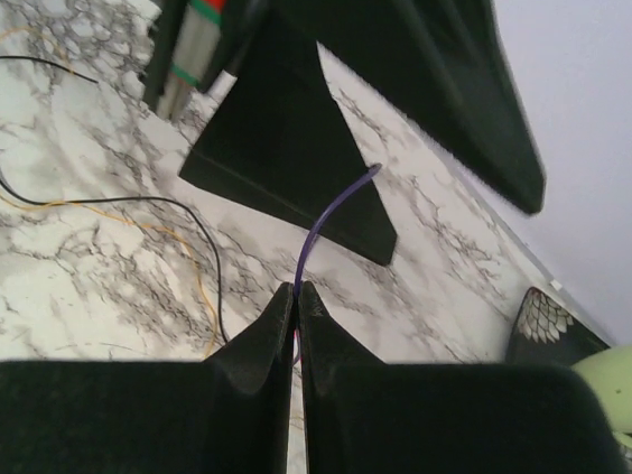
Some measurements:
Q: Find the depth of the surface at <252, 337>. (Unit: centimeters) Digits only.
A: 9.6
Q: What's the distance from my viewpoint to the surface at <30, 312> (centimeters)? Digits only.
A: 32.3
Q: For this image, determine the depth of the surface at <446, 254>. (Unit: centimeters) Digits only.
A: 54.7
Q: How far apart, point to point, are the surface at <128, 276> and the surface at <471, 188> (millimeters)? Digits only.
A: 479
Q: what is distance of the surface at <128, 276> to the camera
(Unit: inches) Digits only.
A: 14.5
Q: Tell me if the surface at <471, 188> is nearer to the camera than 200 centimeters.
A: yes
